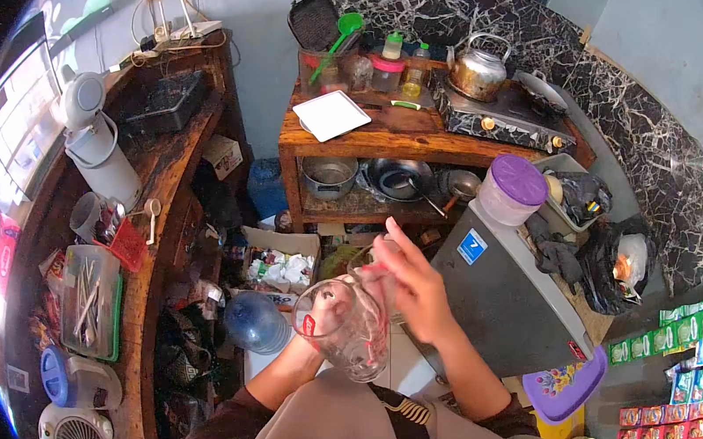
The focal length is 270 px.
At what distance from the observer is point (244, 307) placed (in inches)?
42.08

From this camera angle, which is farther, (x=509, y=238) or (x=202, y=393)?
(x=202, y=393)

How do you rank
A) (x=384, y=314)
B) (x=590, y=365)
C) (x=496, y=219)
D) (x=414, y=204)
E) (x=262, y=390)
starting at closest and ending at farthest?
1. (x=384, y=314)
2. (x=262, y=390)
3. (x=496, y=219)
4. (x=590, y=365)
5. (x=414, y=204)

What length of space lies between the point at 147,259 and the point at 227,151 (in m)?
0.78

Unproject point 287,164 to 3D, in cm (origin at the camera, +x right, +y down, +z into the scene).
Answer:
(-23.3, -19.7, 94.7)

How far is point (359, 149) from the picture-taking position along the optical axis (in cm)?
89.4

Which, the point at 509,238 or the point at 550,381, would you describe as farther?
the point at 550,381

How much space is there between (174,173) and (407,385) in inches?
56.45

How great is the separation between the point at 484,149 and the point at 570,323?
0.71m

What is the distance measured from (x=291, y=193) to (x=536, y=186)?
0.88 metres

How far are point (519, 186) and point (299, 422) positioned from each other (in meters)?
0.56

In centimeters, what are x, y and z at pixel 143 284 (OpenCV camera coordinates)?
(-57.8, 16.7, 56.5)

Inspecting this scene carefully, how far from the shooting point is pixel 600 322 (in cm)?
42.2

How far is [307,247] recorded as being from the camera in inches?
60.25

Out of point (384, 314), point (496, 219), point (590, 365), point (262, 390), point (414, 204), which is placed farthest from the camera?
point (414, 204)

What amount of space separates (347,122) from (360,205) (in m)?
0.52

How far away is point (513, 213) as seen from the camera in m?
0.51

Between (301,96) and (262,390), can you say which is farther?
(301,96)

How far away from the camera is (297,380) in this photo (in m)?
0.32

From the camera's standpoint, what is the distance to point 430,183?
130.2 cm

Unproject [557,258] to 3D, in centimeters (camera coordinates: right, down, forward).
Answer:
(46.5, 8.6, 48.0)

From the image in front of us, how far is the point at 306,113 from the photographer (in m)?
0.85

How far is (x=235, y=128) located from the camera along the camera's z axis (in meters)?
1.23
